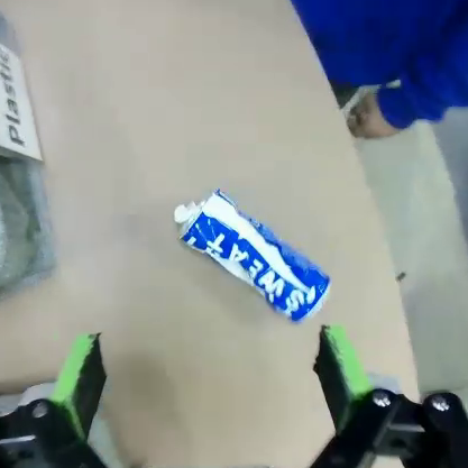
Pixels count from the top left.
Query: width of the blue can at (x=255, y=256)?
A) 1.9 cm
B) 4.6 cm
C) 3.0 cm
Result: B
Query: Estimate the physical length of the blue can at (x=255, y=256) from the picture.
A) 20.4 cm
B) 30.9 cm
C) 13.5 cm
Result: C
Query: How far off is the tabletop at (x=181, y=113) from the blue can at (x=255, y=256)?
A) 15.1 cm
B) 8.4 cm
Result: A
